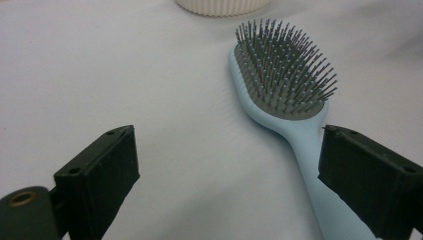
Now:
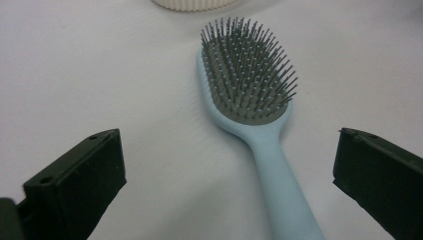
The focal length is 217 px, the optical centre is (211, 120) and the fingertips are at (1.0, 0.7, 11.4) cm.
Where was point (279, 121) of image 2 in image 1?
[318, 117]
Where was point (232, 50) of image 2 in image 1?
[270, 47]
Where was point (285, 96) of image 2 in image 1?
[326, 91]
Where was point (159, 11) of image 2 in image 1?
[187, 16]
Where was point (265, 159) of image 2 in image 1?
[306, 154]
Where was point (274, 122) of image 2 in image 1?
[314, 117]
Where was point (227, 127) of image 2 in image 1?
[265, 122]
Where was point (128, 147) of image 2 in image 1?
[163, 140]
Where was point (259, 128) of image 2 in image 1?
[299, 123]
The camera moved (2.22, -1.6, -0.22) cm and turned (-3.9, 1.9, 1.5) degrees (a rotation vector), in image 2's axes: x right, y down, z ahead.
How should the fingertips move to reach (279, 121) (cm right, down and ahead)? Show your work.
Match in image 1: (318, 117)
Lens distortion: small
Without the rotation = (318, 117) rotated by (3.9, -1.9, -1.5) degrees = (309, 100)
Shift in x = 309 − 279 = 30 px
Pixels from centre = 309 − 211 = 98 px
Depth = (focal length × move right − pixels from centre × move ahead) / shift = (217 × 2.22 − 98 × (-0.22)) / 30 = (481.74 − (-21.56)) / 30 = 503.3 / 30 = 16.8 cm
Right of the camera = (x − centre x) × depth / focal length = (279 − 211) × 16.8 / 217 = 5.3 cm
Down from the camera = (y − centre y) × depth / focal length = (121 − 120) × 16.8 / 217 = 0.1 cm
From the fingertips = (right, down, depth) − fingertips = (5.3, 0.1, 16.8) − (1.0, 0.7, 11.4) = (4.3, -0.6, 5.4) cm
Between the fingers? no
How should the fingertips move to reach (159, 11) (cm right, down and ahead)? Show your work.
Match in image 1: (187, 16)
Lens distortion: small
Without the rotation = (187, 16) rotated by (3.9, -1.9, -1.5) degrees = (176, -3)
Shift in x = 176 − 159 = 17 px
Pixels from centre = 176 − 211 = -35 px
Depth = (focal length × move right − pixels from centre × move ahead) / shift = (217 × 2.22 − (-35) × (-0.22)) / 17 = (481.74 − 7.7) / 17 = 474.04 / 17 = 27.9 cm
Right of the camera = (x − centre x) × depth / focal length = (159 − 211) × 27.9 / 217 = -6.7 cm
Down from the camera = (y − centre y) × depth / focal length = (11 − 120) × 27.9 / 217 = -14.0 cm
From the fingertips = (right, down, depth) − fingertips = (-6.7, -14.0, 27.9) − (1.0, 0.7, 11.4) = (-7.7, -14.7, 16.5) cm
Between the fingers? no
